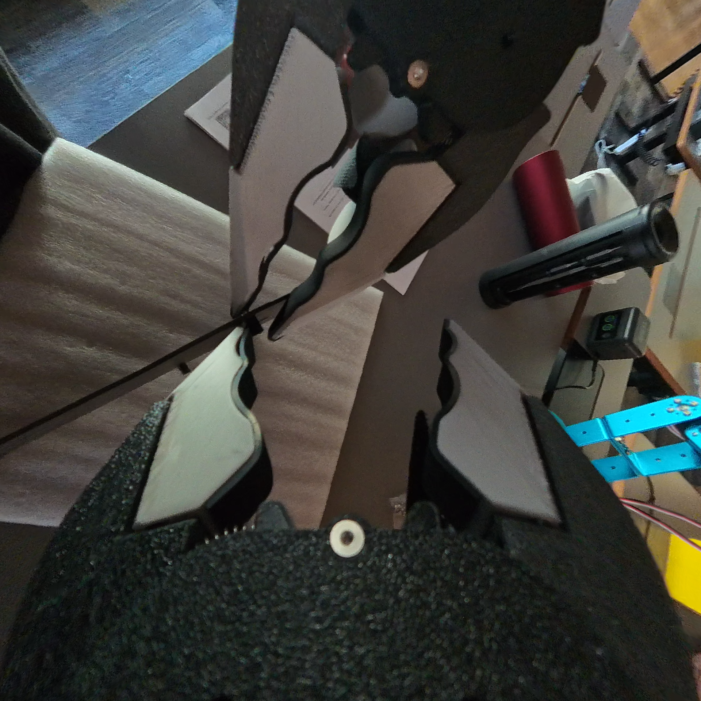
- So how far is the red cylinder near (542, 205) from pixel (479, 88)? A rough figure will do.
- 44 centimetres
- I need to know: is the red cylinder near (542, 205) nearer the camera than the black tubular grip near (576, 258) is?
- no
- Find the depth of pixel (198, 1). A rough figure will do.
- 139 centimetres
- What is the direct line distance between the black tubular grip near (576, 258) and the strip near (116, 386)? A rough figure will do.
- 39 centimetres
